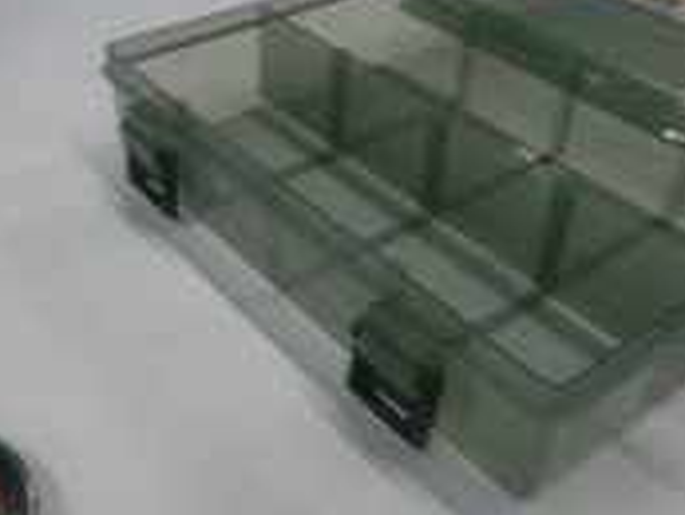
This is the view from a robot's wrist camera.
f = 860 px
depth at pixel (366, 164) = 30.6 cm
distance from pixel (631, 57) to pixel (33, 350) = 28.2 cm
pixel (631, 57) camera distance = 38.5 cm
pixel (33, 350) vs pixel (623, 180) closest = pixel (33, 350)
pixel (560, 184) camera depth = 24.1 cm
pixel (552, 108) camera distance = 31.8 cm
lens-to-pixel (512, 184) distance = 25.6 cm
estimated 3D distance, pixel (512, 184) to pixel (560, 184) = 1.8 cm
